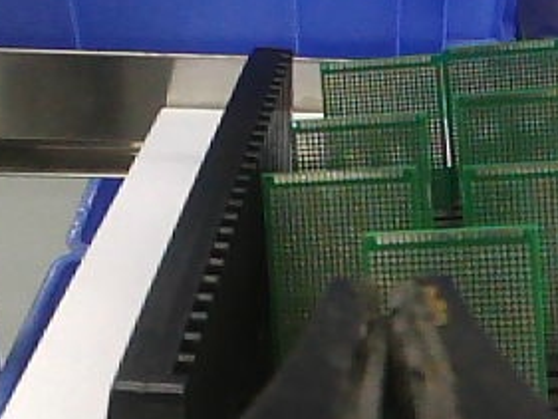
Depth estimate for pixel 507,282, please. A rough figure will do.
33 centimetres
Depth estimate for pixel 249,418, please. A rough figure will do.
9 centimetres
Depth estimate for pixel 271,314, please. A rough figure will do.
39 centimetres
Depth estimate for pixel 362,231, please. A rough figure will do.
38 centimetres
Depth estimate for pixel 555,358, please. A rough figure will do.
37 centimetres
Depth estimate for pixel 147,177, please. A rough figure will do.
56 centimetres
